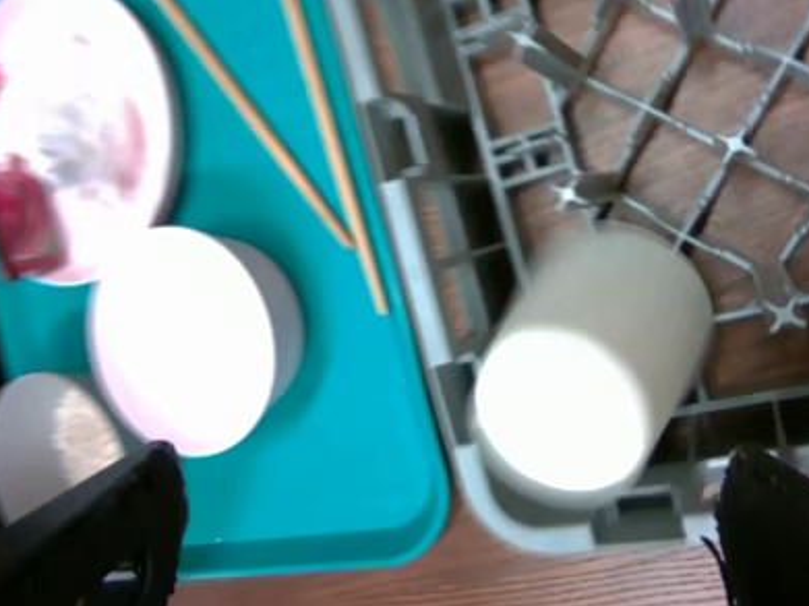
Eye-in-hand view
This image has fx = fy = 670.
To keep the white cup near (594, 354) in the shot while discarding one half, left or right, which half goes?
1. right
2. left
Answer: 2.
If the camera were rotated 180 degrees about its viewing axis, would the white cup appear to the left of the gripper?
1. no
2. yes
Answer: 2.
